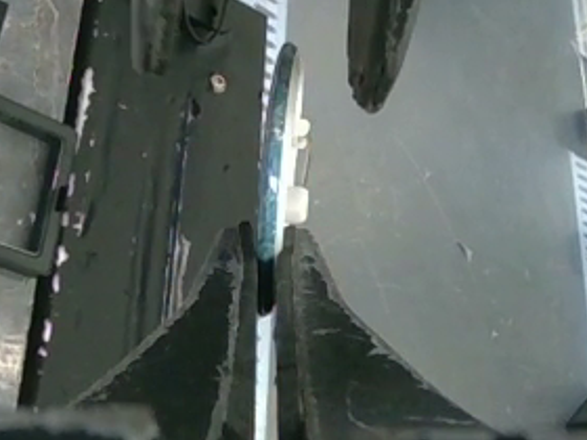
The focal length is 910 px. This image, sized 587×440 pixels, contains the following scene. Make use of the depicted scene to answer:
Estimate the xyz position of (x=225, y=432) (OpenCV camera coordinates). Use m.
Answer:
(-0.005, 0.016, 0.070)

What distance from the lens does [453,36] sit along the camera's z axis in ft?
2.27

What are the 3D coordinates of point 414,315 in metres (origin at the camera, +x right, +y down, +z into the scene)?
(0.074, 0.057, 0.568)

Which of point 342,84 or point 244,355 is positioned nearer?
point 244,355

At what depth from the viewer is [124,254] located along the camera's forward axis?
42.1cm

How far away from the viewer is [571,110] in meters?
0.81

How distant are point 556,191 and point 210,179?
37.6 centimetres

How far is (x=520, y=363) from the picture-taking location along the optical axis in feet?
2.11

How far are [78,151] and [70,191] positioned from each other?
2.0 cm

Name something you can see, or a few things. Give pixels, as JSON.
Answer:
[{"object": "brooch", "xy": [281, 147]}]

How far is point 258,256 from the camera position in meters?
0.13

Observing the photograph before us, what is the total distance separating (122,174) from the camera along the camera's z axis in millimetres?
431

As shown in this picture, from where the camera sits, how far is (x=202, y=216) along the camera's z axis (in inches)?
18.01

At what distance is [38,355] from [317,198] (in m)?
0.20

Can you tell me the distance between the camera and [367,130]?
578 mm

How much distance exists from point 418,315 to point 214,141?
181mm
